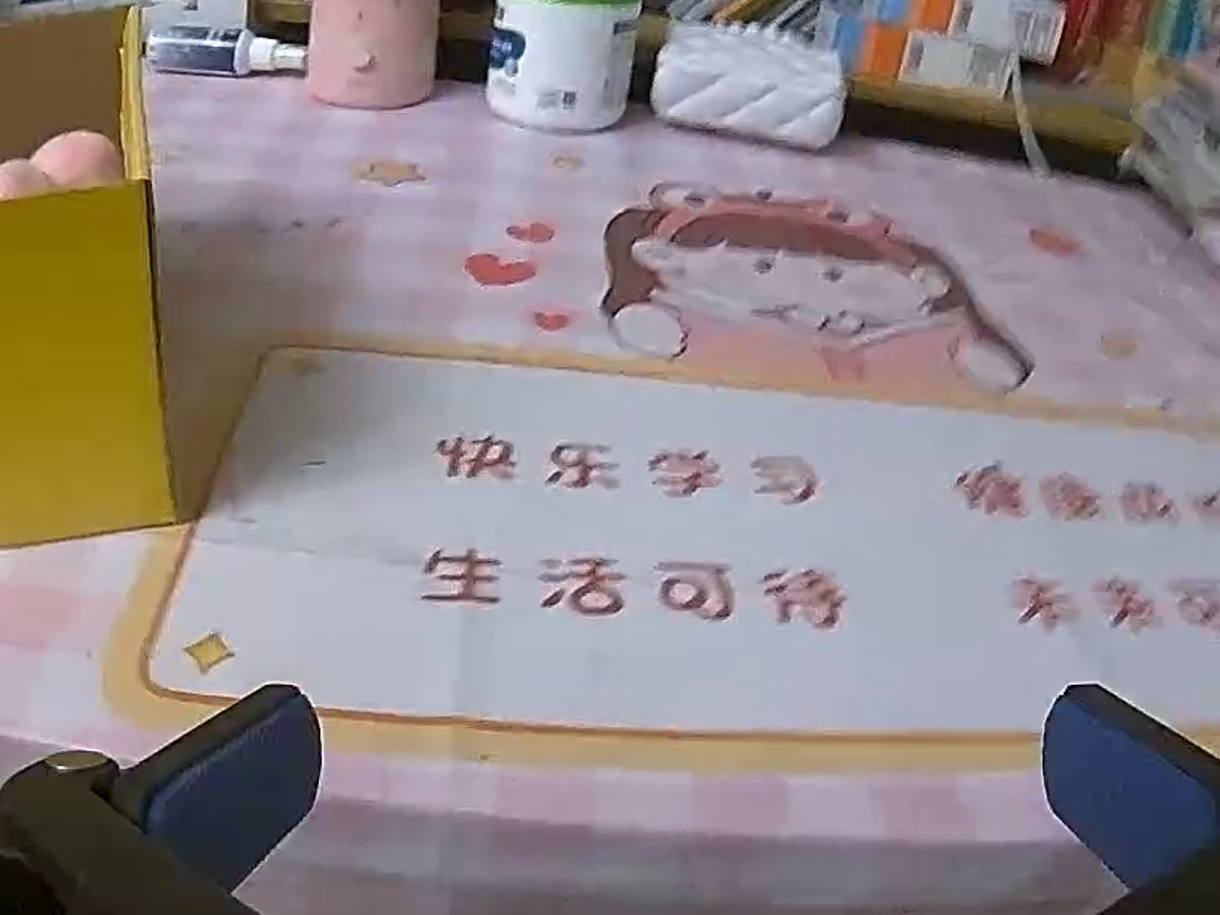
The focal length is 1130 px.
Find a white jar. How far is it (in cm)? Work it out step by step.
Pixel: (569, 15)
Edge pixels: (493, 35), (632, 53)
Size in the image = sqrt((632 - 493)**2 + (53 - 35)**2) = 140 px
Real size ~ 8.7 cm
Distance = focal length * real size / size in the image = 1130 * 8.7 / 140 = 70.2 cm
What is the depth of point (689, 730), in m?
0.30
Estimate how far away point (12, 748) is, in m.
0.26
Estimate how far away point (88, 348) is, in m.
0.29
